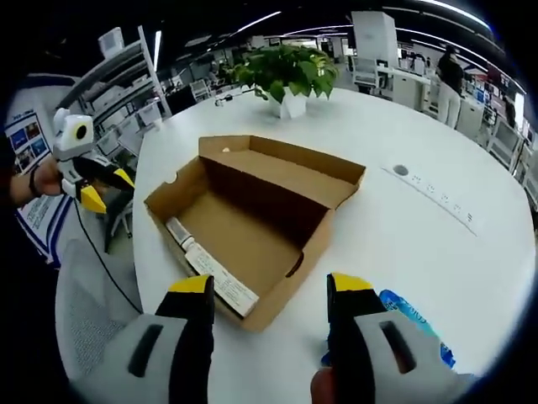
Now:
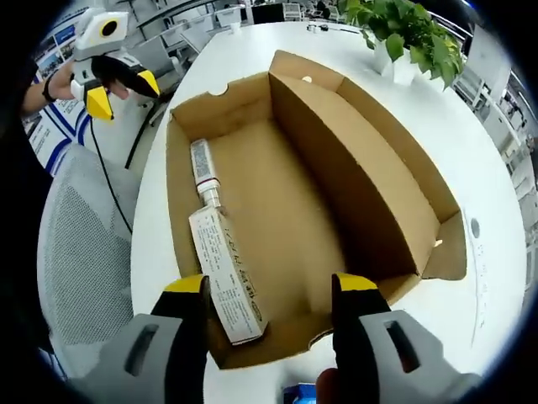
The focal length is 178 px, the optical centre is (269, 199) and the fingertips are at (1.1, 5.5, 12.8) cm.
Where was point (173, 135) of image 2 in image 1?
[154, 216]
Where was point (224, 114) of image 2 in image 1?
[182, 193]
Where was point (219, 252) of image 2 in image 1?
[210, 263]
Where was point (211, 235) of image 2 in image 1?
[202, 257]
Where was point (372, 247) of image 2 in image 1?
[304, 222]
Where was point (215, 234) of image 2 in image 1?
[204, 256]
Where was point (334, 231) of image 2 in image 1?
[281, 233]
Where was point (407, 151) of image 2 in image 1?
[310, 160]
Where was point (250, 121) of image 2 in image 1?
[201, 192]
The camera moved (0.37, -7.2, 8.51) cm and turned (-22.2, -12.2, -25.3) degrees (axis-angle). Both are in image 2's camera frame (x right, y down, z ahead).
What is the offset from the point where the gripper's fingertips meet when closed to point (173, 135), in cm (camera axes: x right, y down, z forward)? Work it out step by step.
Same point in image 1: (154, 216)
Lens distortion: too large to triangulate
Depth by eye ≈ 19.1 cm
Right of the camera ≈ -12.2 cm
Down from the camera ≈ -8.1 cm
From the fingertips = (right, down, depth) − fingertips = (-12.2, -8.1, 19.1) − (1.1, 5.5, 12.8) = (-13.3, -13.6, 6.3) cm
Between the fingers? no
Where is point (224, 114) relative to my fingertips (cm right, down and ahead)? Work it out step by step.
Same point in image 1: (182, 193)
Lens distortion: too large to triangulate
Depth by eye ≈ 24.1 cm
Right of the camera ≈ -6.9 cm
Down from the camera ≈ -12.8 cm
From the fingertips = (right, down, depth) − fingertips = (-6.9, -12.8, 24.1) − (1.1, 5.5, 12.8) = (-8.0, -18.3, 11.3) cm
Between the fingers? no
